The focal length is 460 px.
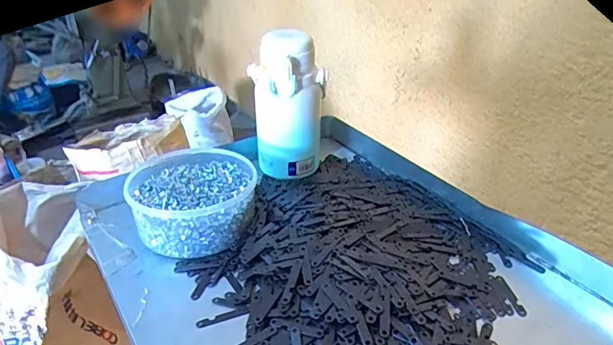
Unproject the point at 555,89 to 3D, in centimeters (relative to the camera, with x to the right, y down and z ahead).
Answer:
(65.6, -22.0, 121.5)

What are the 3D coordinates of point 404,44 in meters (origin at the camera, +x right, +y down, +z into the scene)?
(0.350, -0.458, 1.653)

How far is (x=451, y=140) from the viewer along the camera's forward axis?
1537 mm

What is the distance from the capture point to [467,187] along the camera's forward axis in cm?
156.1

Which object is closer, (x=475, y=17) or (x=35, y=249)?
(x=35, y=249)

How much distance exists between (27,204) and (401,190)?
96.8 cm

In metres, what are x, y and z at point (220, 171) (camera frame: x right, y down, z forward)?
(-0.108, -0.001, 0.582)

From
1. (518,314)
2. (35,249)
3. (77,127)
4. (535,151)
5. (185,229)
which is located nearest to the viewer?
(518,314)

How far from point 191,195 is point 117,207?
0.14 m

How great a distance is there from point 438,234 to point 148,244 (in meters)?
0.34

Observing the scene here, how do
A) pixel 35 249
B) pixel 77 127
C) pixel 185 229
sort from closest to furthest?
pixel 185 229, pixel 35 249, pixel 77 127

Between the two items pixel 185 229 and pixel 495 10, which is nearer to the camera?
pixel 185 229

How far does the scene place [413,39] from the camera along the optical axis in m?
1.60

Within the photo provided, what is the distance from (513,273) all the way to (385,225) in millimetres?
144

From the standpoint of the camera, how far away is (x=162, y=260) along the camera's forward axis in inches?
20.34

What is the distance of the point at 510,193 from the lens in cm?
141.8

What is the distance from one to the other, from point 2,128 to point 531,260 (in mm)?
2515

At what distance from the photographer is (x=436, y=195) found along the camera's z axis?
1.968 feet

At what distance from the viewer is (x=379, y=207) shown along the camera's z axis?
575 mm

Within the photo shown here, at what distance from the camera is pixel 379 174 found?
668mm

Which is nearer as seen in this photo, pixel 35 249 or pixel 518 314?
pixel 518 314

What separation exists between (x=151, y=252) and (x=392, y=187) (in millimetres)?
318

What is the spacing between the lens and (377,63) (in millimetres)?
1772
